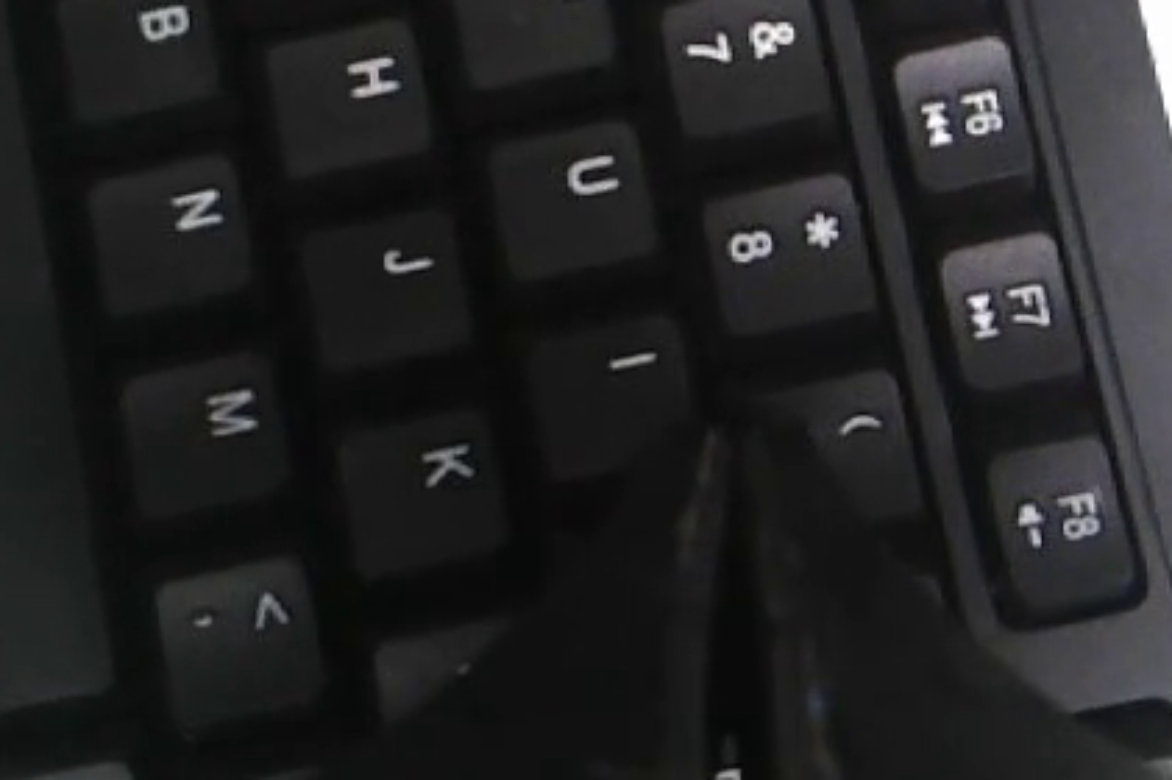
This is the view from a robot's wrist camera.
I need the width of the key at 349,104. About 14 mm across.
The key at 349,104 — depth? Around 131 mm.
